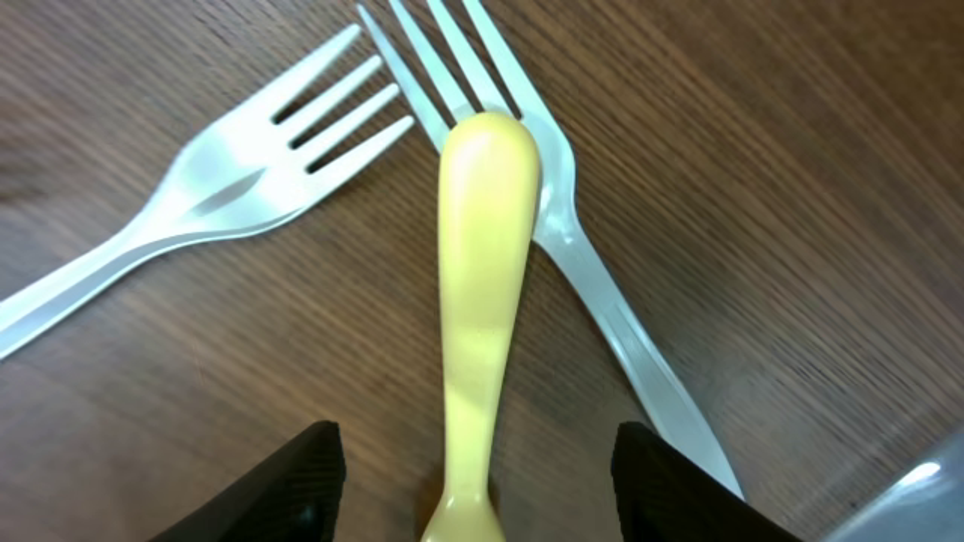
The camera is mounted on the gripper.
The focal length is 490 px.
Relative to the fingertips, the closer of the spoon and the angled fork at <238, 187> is the spoon.
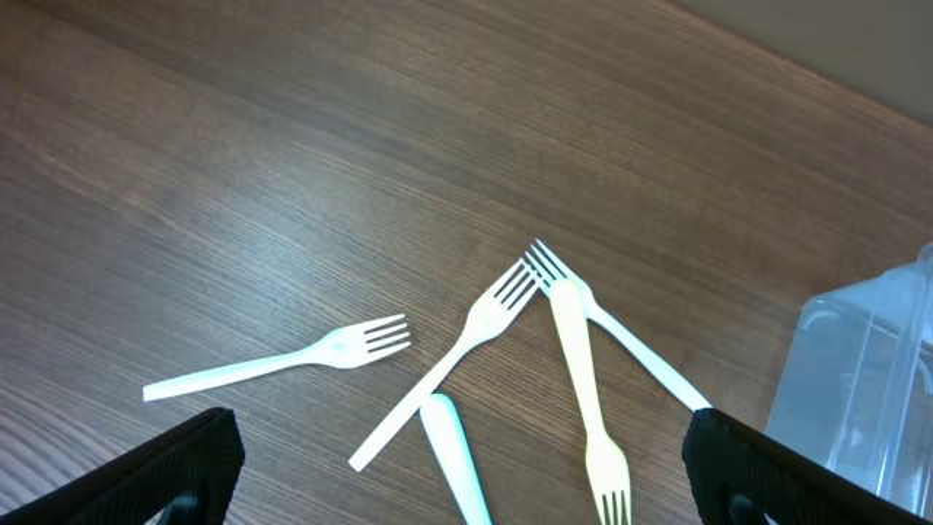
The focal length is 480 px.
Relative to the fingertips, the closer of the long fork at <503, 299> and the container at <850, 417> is the long fork.
